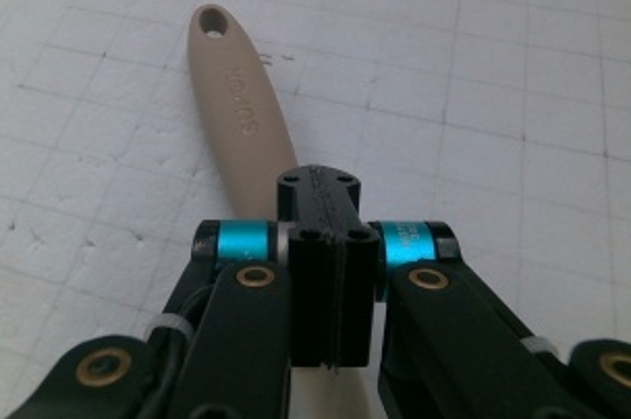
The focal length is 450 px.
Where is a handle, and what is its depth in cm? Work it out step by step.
Location: (241, 115)
Endpoints: (204, 122), (276, 100)
Size in the image = √((276 - 204)² + (122 - 100)²) = 75 px
True size ≈ 2.1 cm
Distance from the camera = focal length × true size / size in the image = 450 × 2.1 / 75 = 12.6 cm
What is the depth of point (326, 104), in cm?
14.6
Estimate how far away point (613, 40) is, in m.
0.153
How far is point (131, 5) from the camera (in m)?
0.170
